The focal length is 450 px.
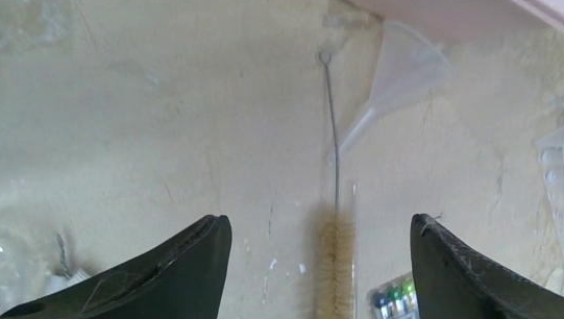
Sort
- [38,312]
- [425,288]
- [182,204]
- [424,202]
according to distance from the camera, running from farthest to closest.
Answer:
[424,202] > [182,204] > [425,288] > [38,312]

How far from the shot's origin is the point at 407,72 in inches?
13.04

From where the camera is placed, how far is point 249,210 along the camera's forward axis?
0.979ft

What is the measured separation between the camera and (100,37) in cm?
26.9

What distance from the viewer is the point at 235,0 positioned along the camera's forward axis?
0.291m

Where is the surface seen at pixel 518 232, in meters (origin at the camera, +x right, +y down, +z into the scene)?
(0.209, 0.065, 0.372)

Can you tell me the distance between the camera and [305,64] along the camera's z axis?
307 mm

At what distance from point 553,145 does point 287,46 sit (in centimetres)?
26.4

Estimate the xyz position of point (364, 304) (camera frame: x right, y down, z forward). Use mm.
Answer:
(61, 107, 327)

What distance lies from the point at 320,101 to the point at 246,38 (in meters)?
0.065

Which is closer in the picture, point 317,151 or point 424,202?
point 317,151

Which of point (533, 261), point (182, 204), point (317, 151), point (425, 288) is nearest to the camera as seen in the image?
point (425, 288)

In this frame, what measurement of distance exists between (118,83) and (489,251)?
31.0 centimetres

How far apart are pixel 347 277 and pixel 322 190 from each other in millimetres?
65

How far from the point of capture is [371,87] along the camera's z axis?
323mm

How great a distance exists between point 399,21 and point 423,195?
133 millimetres

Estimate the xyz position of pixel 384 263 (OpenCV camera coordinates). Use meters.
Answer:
(0.077, 0.078, 0.330)

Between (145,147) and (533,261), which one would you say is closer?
(145,147)

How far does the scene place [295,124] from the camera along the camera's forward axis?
1.005ft

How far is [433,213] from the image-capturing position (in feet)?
1.127

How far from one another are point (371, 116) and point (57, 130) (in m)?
0.198

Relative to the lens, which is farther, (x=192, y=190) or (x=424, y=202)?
(x=424, y=202)

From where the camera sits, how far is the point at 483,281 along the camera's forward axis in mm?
84
